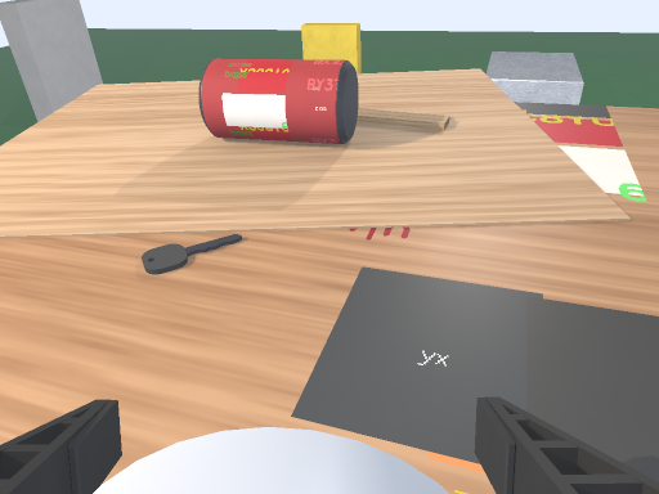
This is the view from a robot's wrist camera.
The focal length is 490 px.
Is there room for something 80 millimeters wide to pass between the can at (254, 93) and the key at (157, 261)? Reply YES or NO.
YES
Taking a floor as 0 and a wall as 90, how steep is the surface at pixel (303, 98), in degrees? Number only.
69
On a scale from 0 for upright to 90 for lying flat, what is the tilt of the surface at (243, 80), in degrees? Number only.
44
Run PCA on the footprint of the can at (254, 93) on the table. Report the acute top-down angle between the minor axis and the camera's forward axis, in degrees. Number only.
15
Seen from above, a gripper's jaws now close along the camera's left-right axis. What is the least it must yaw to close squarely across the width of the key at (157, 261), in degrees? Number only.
65
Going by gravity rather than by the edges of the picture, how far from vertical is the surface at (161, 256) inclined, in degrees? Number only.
89
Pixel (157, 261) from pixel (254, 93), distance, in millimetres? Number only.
176
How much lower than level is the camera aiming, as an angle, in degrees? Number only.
33
